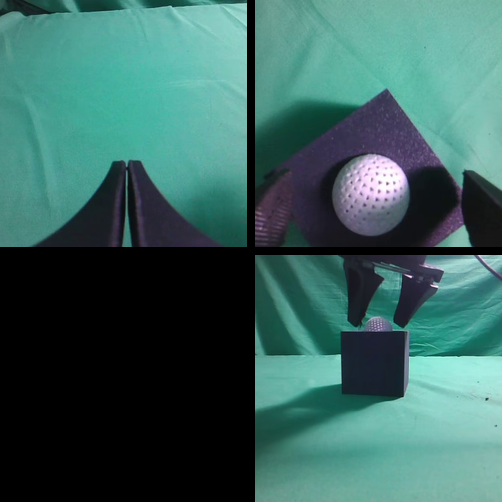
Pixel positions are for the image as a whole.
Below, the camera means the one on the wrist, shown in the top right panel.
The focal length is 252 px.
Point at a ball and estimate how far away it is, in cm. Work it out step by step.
Position in the image: (371, 194)
Opposite edges: (370, 154), (370, 235)
Span in pixels = 235 - 154 = 81 px
True span: about 4.0 cm
Distance from the camera = focal length * true span / span in pixels = 252 * 4.0 / 81 = 12.4 cm
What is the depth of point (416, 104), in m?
0.223
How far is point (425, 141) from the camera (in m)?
0.140
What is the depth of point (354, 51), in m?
0.231
